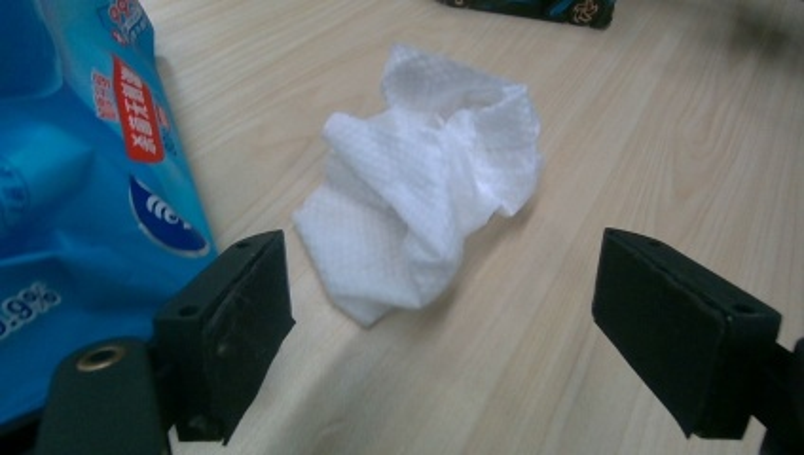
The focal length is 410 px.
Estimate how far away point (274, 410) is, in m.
0.134
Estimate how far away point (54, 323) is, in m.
0.091
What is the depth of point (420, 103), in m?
0.175
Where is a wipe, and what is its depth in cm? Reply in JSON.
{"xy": [433, 165], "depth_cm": 14.2}
